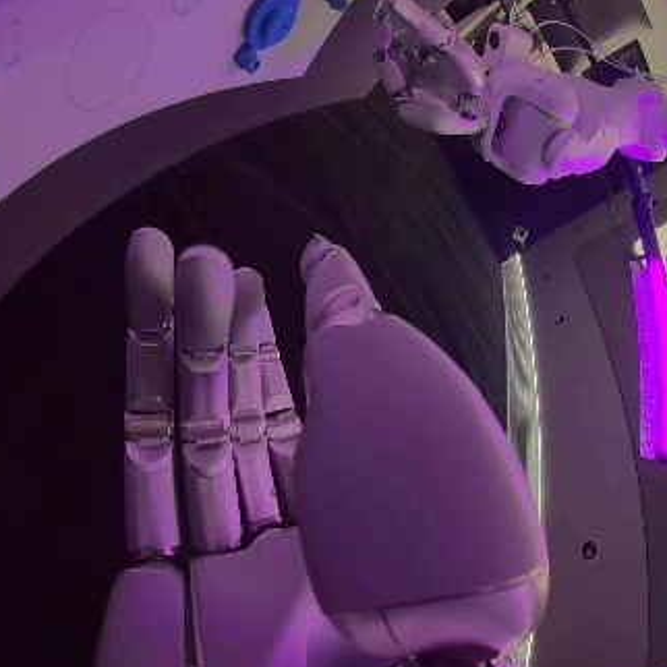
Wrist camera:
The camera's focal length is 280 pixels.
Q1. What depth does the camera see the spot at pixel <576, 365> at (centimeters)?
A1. 134 cm

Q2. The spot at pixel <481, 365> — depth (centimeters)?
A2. 141 cm

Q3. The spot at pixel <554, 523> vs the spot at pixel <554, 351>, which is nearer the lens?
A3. the spot at pixel <554, 523>

